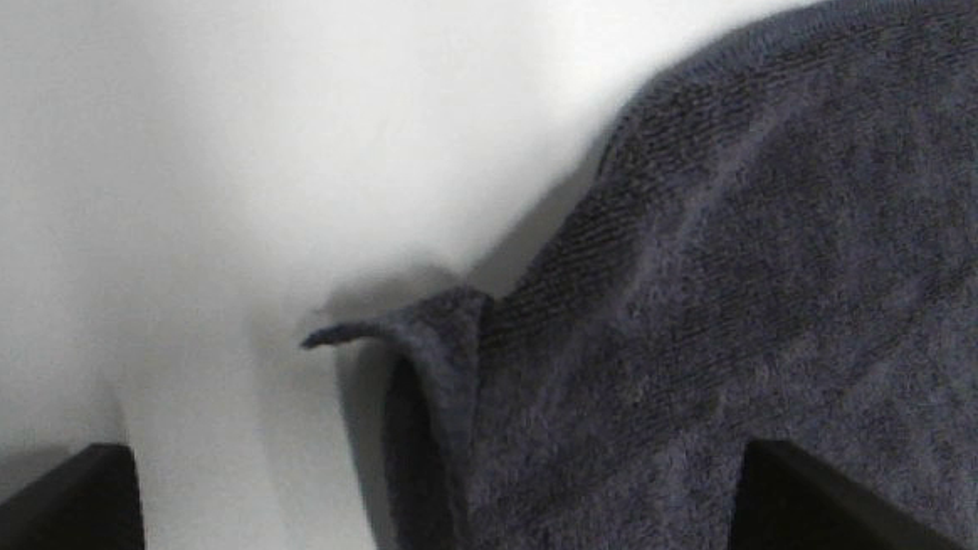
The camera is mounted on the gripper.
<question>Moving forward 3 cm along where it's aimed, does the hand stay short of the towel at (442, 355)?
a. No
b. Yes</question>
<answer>a. No</answer>
